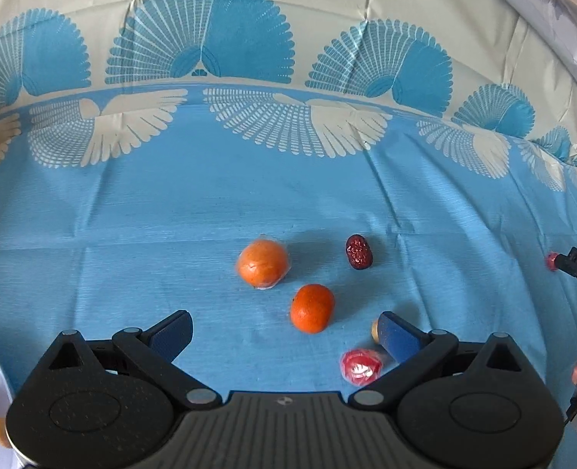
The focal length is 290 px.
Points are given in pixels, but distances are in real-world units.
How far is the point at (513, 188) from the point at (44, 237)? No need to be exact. 67 centimetres
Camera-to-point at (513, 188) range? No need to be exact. 38 centimetres
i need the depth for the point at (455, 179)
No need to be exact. 35 centimetres
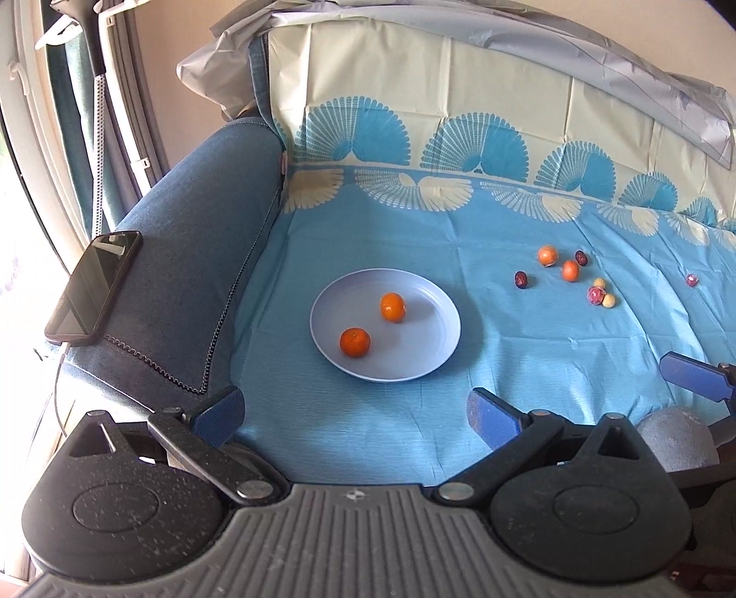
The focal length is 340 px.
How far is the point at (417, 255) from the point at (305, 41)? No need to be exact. 54 centimetres
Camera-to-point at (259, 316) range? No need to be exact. 47 centimetres
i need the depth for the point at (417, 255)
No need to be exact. 58 centimetres
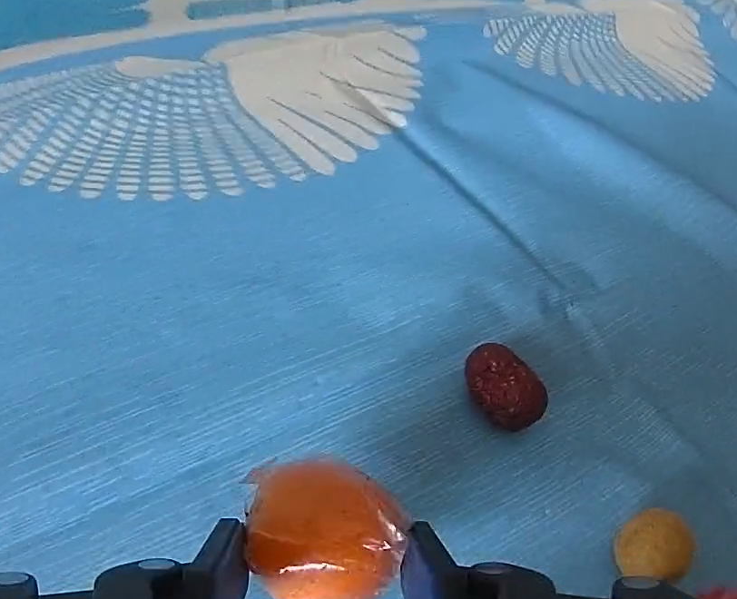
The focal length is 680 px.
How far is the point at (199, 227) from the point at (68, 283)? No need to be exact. 6 centimetres
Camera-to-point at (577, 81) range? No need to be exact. 40 centimetres
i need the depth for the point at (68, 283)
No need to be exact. 24 centimetres
